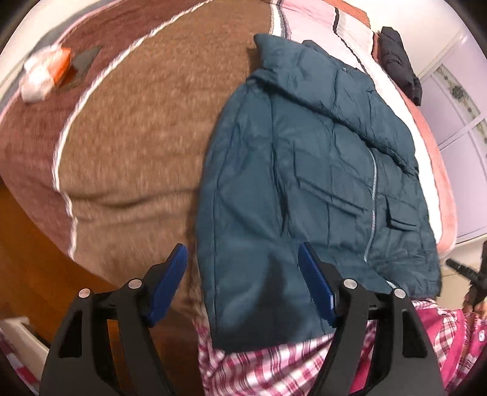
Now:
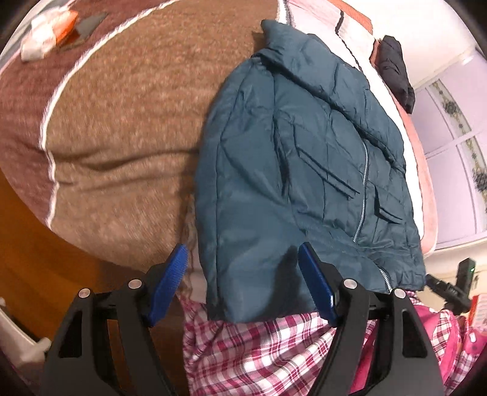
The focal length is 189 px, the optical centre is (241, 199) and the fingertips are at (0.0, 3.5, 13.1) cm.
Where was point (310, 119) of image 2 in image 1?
[311, 141]
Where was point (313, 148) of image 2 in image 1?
[315, 173]
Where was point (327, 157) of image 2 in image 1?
[331, 179]
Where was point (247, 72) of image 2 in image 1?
[242, 100]
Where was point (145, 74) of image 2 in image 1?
[142, 113]
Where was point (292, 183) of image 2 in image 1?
[291, 218]
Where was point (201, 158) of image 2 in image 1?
[201, 205]
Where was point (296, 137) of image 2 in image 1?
[296, 165]
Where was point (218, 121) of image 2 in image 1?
[215, 162]
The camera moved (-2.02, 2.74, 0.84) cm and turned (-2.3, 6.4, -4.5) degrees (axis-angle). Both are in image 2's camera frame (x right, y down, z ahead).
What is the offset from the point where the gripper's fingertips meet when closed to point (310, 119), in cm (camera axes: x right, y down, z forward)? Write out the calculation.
Match in image 1: (311, 141)
Lens distortion: too large to triangulate
Depth ≈ 22.1 cm
Right of the camera ≈ 9.0 cm
Down from the camera ≈ -10.5 cm
Offset = (right, down, depth) - fingertips = (9.0, -10.5, 22.1) - (0.0, 3.5, 13.1) = (9.0, -14.0, 9.0) cm
Is that point where the fingertips would close? no
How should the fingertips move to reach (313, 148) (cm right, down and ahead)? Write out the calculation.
Match in image 1: (315, 173)
Lens distortion: too large to triangulate
Depth ≈ 20.7 cm
Right of the camera ≈ 8.5 cm
Down from the camera ≈ -6.1 cm
Offset = (right, down, depth) - fingertips = (8.5, -6.1, 20.7) - (0.0, 3.5, 13.1) = (8.5, -9.6, 7.6) cm
Is that point where the fingertips would close? no
